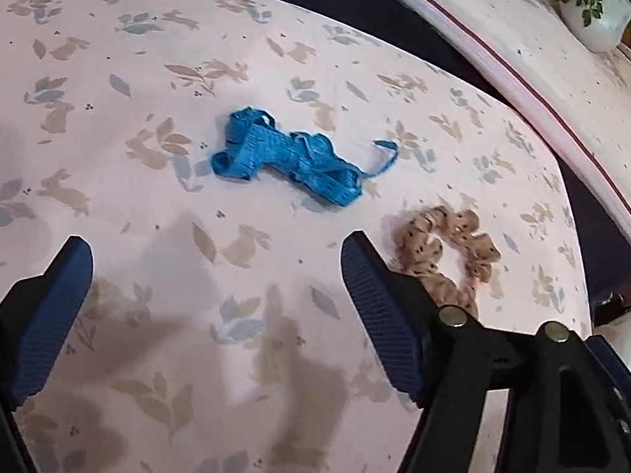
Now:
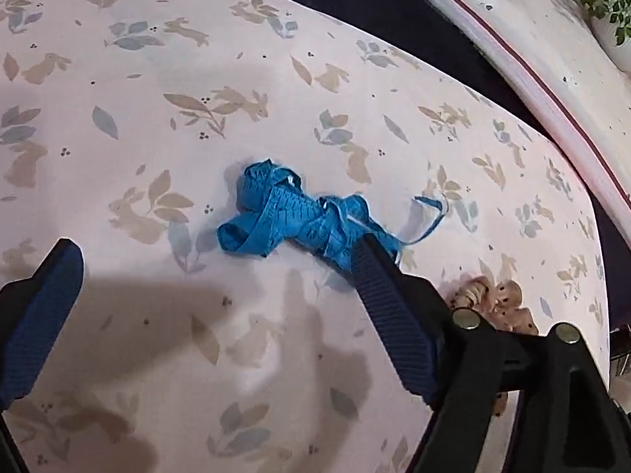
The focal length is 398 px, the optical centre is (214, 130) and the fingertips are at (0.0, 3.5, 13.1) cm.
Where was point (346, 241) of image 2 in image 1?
[314, 166]
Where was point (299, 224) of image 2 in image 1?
[274, 152]
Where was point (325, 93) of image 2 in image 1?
[295, 63]
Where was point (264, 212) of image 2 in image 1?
[246, 141]
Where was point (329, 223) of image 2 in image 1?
[299, 152]
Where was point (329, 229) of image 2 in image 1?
[299, 156]
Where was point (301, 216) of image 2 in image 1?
[276, 146]
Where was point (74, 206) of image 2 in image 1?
[98, 145]
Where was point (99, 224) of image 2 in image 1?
[118, 156]
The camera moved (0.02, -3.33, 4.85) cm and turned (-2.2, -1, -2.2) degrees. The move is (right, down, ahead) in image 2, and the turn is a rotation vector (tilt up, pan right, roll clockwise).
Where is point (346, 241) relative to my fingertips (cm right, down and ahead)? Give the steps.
Same point in image 1: (314, 166)
Lens distortion: too large to triangulate
Estimated depth ~ 15.4 cm
Right of the camera ~ 5.5 cm
Down from the camera ~ 4.6 cm
From the fingertips = (right, down, depth) - fingertips = (5.5, 4.6, 15.4) - (0.0, 3.5, 13.1) = (5.5, 1.1, 2.3) cm
Between the fingers? no
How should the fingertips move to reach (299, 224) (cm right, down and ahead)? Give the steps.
Same point in image 1: (274, 152)
Lens distortion: small
With the camera's turn undone = (274, 152) rotated by (2.2, 1, 2.2) degrees = (280, 139)
Disparity in y = 139 - 224 = -85 px
Pixels from centre = 139 - 130 = 9 px
Depth = (focal length * move down - pixels from centre * move ahead) / disparity = (398 * (-3.33) - 9 * 4.85) / (-85) = (-1325.34 - 43.65) / (-85) = -1368.99 / (-85) = 16.1 cm
Right of the camera ~ 3.6 cm
Down from the camera ~ 4.0 cm
From the fingertips = (right, down, depth) - fingertips = (3.6, 4.0, 16.1) - (0.0, 3.5, 13.1) = (3.6, 0.5, 3.0) cm
Between the fingers? no
